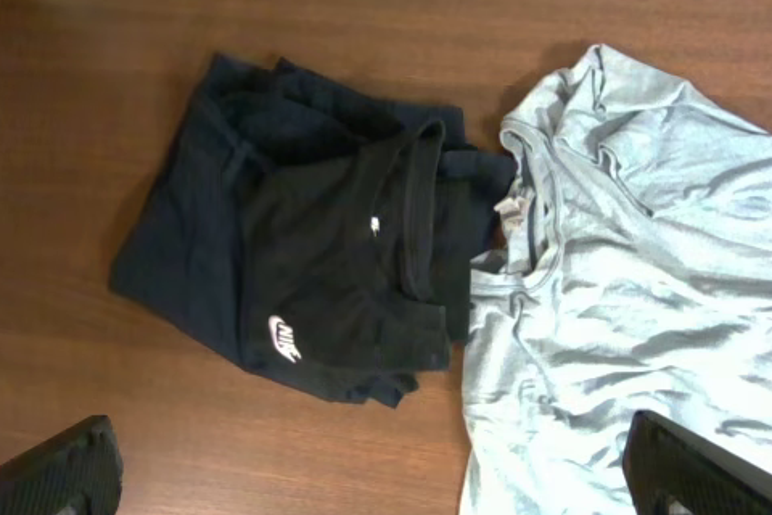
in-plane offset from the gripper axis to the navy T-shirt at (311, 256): left: 5.0cm / down: 10.3cm
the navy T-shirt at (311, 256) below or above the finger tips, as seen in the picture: above
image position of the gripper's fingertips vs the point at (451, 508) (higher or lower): higher
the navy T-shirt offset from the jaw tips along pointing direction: 28.7cm
